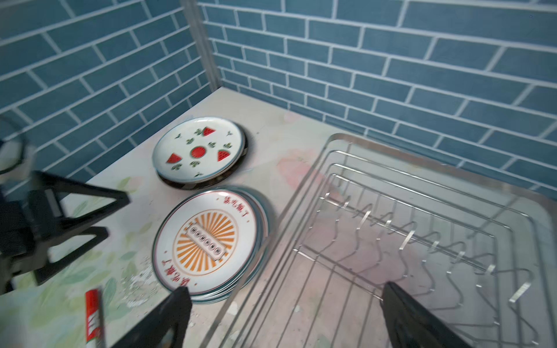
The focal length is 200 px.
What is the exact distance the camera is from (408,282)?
31.1cm

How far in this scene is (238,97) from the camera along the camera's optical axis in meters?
0.67

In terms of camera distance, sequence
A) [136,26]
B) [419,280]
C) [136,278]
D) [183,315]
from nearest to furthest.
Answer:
[183,315] < [419,280] < [136,278] < [136,26]

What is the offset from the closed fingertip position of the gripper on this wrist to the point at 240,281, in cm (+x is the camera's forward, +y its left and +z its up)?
(21.9, 6.7, -9.8)

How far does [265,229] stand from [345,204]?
0.550ft

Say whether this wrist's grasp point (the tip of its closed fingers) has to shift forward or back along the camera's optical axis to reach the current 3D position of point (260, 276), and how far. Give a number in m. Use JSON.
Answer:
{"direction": "forward", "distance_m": 0.239}

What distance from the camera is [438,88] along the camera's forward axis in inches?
14.90

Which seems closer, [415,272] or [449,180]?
[415,272]

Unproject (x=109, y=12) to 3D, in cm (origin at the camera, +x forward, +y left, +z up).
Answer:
(45.0, 40.0, 36.5)

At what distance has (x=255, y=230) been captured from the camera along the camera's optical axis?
35.8 cm

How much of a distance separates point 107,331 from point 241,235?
0.24 metres

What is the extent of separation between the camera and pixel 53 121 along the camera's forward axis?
440 millimetres

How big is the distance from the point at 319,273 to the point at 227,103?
1.834ft

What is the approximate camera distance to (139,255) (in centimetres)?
37.1

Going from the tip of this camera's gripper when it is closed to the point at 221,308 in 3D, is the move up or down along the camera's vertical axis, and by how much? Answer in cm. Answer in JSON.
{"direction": "down", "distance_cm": 13.2}

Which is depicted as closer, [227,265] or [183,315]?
[183,315]

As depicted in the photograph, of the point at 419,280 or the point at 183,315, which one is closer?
the point at 183,315

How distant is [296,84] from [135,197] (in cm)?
49.2

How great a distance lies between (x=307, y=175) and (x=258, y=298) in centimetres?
25.0

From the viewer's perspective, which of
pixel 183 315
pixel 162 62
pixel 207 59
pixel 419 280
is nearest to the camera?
pixel 183 315

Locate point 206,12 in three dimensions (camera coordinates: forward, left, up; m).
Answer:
(0.572, 0.224, 0.465)

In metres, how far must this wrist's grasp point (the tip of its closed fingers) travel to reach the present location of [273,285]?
0.25

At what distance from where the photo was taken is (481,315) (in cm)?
28.0

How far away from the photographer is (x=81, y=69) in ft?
1.47

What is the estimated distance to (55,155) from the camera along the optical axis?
18.16 inches

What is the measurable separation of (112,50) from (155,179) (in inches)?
12.33

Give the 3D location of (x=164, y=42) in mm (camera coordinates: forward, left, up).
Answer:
(562, 342, 376)
